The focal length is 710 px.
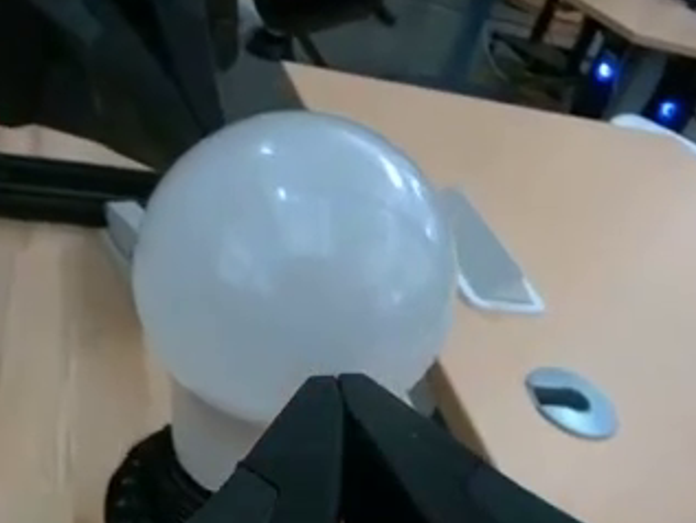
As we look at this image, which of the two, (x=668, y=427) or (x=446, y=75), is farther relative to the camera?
(x=446, y=75)

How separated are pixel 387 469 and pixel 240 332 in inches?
2.24

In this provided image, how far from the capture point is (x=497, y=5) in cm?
371.7

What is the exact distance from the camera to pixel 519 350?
607 millimetres

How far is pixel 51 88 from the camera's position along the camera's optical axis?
0.176m

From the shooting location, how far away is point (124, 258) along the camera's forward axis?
1.762 feet

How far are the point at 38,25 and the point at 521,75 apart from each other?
3.711 metres

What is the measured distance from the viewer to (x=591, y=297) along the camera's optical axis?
0.722 meters

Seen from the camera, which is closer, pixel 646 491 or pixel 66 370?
pixel 66 370

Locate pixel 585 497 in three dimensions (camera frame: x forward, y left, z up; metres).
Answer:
(0.489, -0.159, -0.159)

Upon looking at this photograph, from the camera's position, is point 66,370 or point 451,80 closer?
point 66,370

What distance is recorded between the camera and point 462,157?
92.2 cm

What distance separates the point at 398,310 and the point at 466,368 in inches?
17.64

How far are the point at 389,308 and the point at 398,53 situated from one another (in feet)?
11.680

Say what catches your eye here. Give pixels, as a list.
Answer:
- black socket knob (154, 497)

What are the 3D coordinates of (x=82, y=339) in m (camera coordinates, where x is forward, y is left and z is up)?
(0.469, 0.180, -0.053)

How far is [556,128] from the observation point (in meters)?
1.144

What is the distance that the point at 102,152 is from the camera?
0.676 metres
